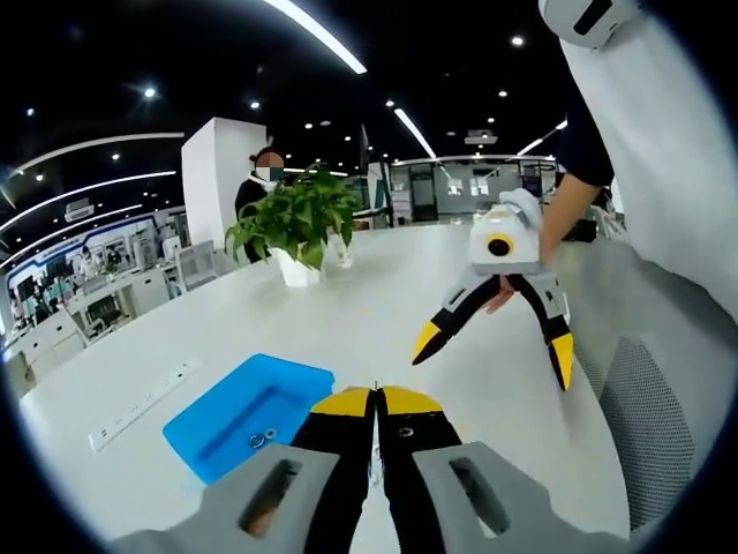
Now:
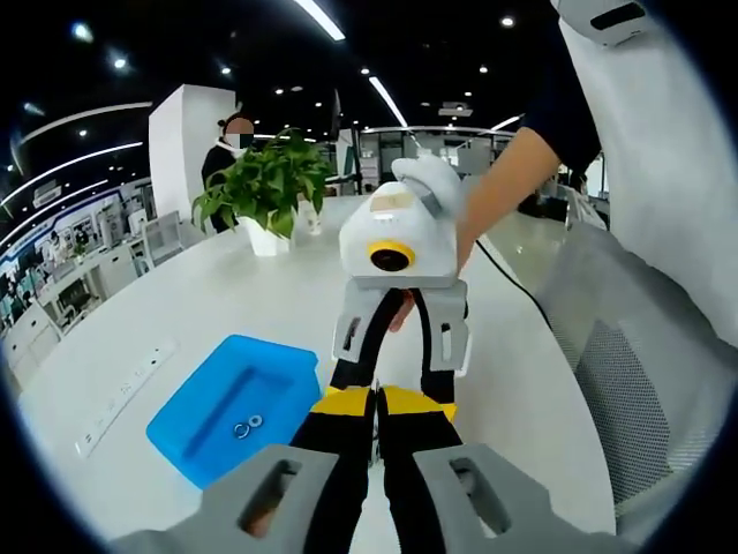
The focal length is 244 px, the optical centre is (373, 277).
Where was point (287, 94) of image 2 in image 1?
[316, 128]
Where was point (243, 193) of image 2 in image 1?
[275, 225]
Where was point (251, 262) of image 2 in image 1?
[282, 291]
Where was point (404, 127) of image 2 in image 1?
[432, 158]
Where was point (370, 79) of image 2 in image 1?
[396, 111]
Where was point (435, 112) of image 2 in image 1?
[461, 141]
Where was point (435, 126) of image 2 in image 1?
[463, 155]
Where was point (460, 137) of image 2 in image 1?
[488, 166]
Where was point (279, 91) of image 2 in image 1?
[309, 126]
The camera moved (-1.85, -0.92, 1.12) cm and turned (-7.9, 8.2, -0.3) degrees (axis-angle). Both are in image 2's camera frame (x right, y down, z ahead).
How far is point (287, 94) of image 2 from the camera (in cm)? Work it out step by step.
Match in image 1: (316, 128)
Lens distortion: too large to triangulate
Depth by eye ≈ 322.2 cm
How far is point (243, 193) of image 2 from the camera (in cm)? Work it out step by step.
Match in image 1: (275, 225)
Lens distortion: too large to triangulate
Depth by eye ≈ 50.1 cm
